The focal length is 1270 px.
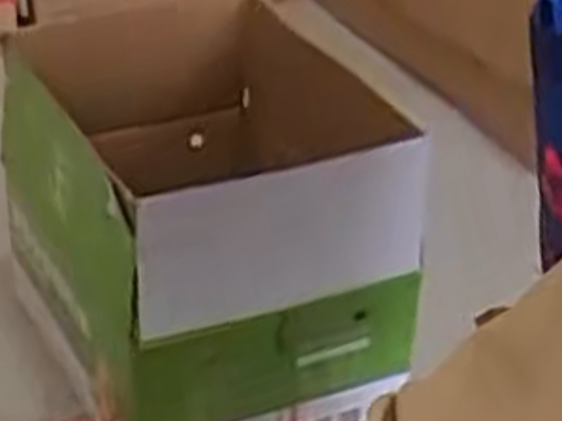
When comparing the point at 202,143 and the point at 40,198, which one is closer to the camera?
the point at 40,198

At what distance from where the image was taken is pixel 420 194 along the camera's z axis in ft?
3.58

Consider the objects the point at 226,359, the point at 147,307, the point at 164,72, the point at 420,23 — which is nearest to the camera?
the point at 147,307

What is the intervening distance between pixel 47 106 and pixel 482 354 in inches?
36.36

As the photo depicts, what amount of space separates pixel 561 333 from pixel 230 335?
79.5 centimetres

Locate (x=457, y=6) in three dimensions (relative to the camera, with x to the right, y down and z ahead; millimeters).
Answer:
(227, -263, 1656)

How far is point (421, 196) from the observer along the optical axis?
109.5cm

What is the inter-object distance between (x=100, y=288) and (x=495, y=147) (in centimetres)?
80.8

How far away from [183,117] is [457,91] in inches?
19.38

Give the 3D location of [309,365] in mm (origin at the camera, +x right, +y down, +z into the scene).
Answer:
(25, 141, 1160)

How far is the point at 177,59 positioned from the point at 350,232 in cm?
32.4

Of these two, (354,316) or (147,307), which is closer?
(147,307)

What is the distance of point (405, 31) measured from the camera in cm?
165.0

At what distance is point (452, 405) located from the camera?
0.33 metres

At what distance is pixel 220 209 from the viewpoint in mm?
985

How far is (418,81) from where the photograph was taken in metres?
1.68

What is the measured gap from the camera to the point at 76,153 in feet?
3.58

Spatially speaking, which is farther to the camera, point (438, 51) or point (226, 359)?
point (438, 51)

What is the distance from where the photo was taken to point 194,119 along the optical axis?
1351 millimetres

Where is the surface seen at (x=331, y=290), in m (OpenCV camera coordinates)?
(0.044, 0.070, 1.116)

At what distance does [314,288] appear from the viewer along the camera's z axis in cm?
110.1

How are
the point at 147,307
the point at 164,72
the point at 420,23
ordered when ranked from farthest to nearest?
the point at 420,23
the point at 164,72
the point at 147,307

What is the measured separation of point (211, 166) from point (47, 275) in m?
0.26
